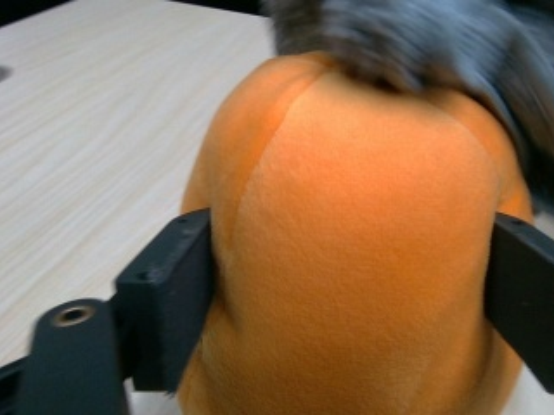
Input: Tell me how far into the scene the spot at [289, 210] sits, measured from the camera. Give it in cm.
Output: 7.5 centimetres
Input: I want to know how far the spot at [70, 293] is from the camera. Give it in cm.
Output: 19.8 centimetres
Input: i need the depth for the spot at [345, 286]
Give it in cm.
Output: 7.3 centimetres
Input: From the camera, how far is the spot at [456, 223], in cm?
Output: 7.4 centimetres
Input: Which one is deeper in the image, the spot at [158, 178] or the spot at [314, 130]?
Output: The spot at [158, 178]
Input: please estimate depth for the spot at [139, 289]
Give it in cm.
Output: 6.6 centimetres
